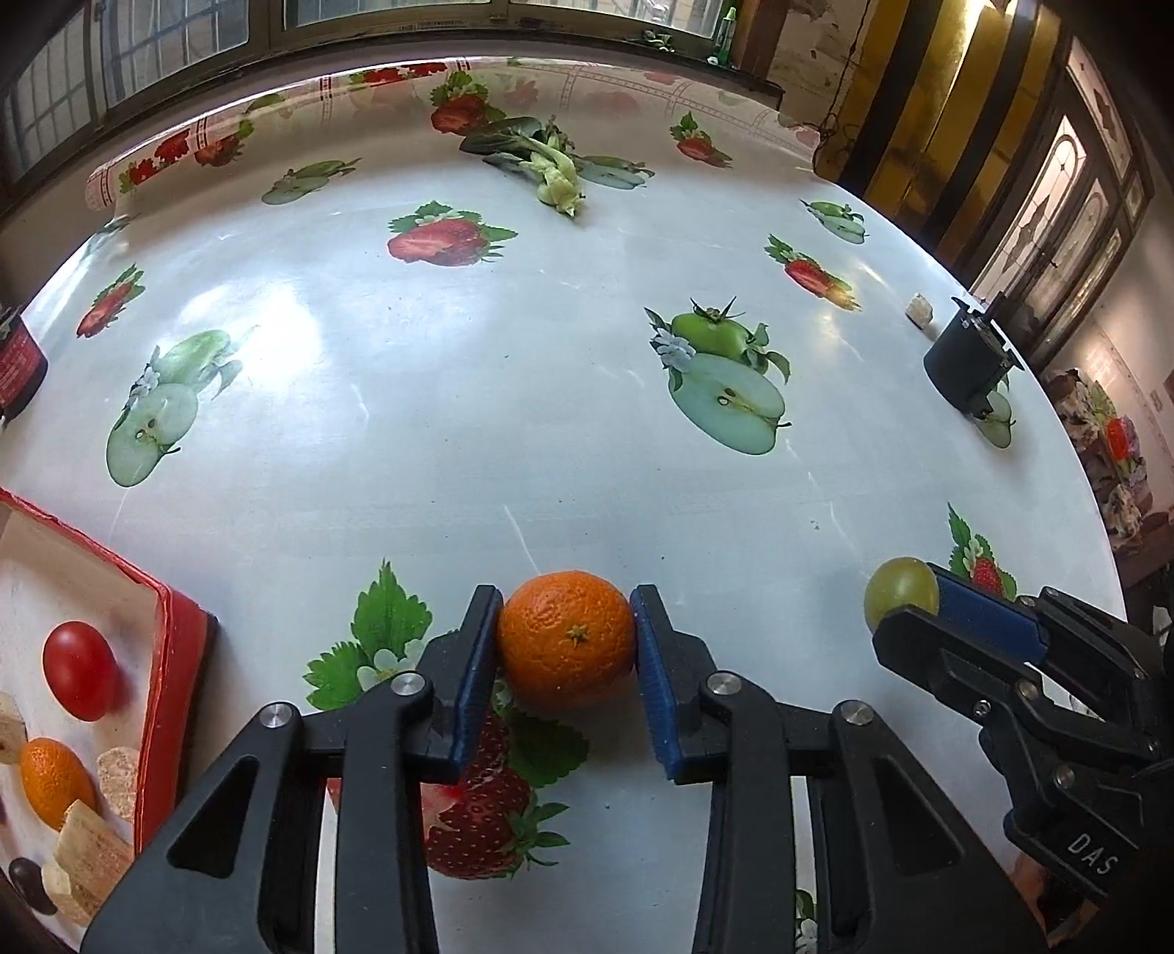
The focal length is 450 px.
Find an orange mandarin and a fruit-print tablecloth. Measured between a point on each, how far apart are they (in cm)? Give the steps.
Orange mandarin: pixel (567, 641), depth ≈ 9.8 cm
Fruit-print tablecloth: pixel (454, 381), depth ≈ 17.2 cm
Gap in the image plane ≈ 8.8 cm
Depth gap = 17.2 - 9.8 = 7.4 cm
Straight-line distance = sqrt(gap in the image plane^2 + depth gap^2) = sqrt(8.8^2 + 7.4^2) = 11.5 cm
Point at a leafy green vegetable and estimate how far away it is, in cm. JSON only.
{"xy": [546, 164], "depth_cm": 26.4}
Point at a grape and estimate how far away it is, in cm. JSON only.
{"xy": [902, 591], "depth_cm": 9.5}
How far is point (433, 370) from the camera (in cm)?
17.3
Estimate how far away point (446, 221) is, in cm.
24.2
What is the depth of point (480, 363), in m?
0.179
